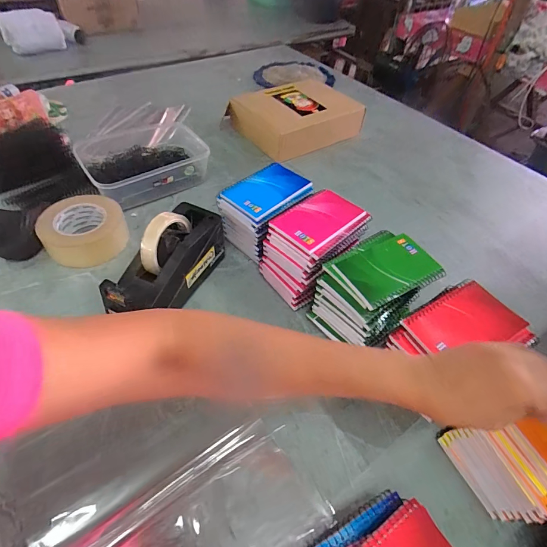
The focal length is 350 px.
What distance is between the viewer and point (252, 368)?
285mm

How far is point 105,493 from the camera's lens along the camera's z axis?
38.1 centimetres

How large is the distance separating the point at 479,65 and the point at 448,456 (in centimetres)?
203.8

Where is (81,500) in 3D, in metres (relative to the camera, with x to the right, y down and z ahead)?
(-0.205, 0.243, 0.376)

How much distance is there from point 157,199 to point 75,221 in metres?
0.154

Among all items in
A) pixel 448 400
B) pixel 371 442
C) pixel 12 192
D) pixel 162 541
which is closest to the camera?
pixel 448 400

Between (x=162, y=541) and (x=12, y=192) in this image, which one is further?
(x=12, y=192)

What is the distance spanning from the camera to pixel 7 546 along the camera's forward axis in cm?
34.4

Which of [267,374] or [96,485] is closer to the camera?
[267,374]

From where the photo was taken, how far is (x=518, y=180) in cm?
86.5

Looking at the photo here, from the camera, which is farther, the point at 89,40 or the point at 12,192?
the point at 89,40

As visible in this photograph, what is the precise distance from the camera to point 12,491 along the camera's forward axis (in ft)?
1.239

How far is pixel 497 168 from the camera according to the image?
894 mm

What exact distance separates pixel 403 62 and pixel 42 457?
1.925 m

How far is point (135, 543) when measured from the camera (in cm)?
35.6

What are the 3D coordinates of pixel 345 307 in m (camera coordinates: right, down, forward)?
(0.093, 0.043, 0.453)

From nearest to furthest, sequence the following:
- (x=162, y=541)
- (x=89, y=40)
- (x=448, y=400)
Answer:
1. (x=448, y=400)
2. (x=162, y=541)
3. (x=89, y=40)

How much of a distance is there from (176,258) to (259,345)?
265mm

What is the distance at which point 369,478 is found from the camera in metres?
0.401

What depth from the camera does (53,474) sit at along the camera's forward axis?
0.391 metres

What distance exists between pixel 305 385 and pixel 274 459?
0.169 meters

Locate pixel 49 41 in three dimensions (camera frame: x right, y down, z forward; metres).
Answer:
(-0.987, -1.023, 1.547)

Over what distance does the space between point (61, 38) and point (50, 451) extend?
1795 mm
